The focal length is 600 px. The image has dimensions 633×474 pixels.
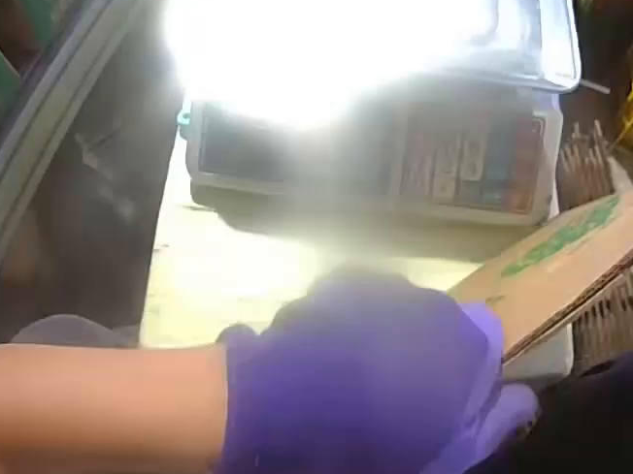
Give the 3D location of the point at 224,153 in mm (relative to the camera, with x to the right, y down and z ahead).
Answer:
(-80, -70, 512)

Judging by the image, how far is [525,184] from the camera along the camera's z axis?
1.596ft

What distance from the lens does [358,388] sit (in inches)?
7.34

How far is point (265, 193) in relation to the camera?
508 mm

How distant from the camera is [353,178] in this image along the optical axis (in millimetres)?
498

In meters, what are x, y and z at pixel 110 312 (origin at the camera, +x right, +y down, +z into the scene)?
(-0.307, 0.119, 0.852)

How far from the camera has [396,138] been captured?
49.0 centimetres

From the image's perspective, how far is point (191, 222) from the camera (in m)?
0.517

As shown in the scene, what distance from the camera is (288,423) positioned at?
180mm

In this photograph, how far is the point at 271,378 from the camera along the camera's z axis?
0.609ft

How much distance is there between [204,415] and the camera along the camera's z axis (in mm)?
197
